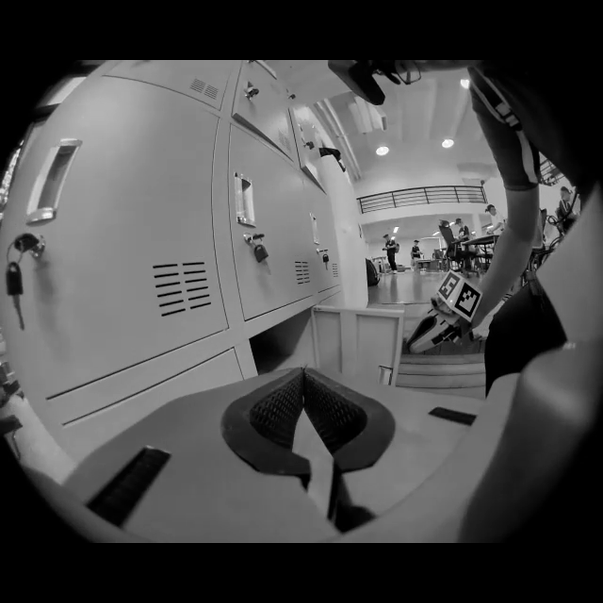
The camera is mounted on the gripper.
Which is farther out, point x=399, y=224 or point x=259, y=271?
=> point x=399, y=224
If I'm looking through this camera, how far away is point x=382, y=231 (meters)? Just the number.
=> 6.698
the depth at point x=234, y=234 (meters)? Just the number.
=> 0.209
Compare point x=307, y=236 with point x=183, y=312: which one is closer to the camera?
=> point x=183, y=312
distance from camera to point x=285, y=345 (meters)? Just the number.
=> 0.556
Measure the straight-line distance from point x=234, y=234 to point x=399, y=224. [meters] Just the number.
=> 8.557
